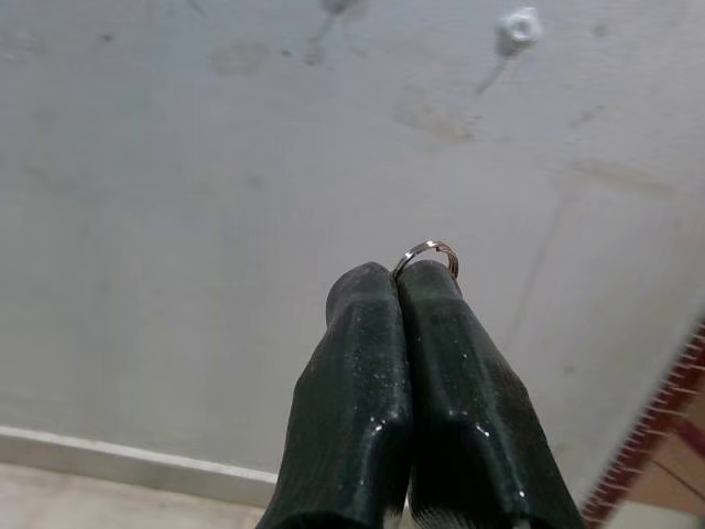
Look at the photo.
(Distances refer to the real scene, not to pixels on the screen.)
The distance of the spot at (454, 146) from the spot at (579, 114) is about 178 mm.
The distance from the camera to the white hook at (519, 25) comes out to 592 mm.
Depth-wise, of the spot at (412, 408) and the spot at (343, 290), the nearer is the spot at (412, 408).
Measured from the camera, the closer of the spot at (195, 444) and the spot at (454, 146) is the spot at (454, 146).
Taking depth into account, the spot at (210, 422) and the white hook at (519, 25) are 833 mm apart.
From the look of it, the spot at (579, 114) is 628 mm from the camera.
